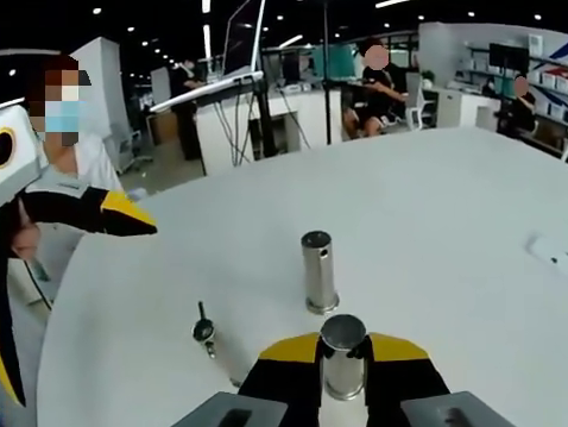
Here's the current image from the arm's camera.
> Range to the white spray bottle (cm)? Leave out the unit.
can't see any white spray bottle
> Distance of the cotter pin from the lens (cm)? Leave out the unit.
11
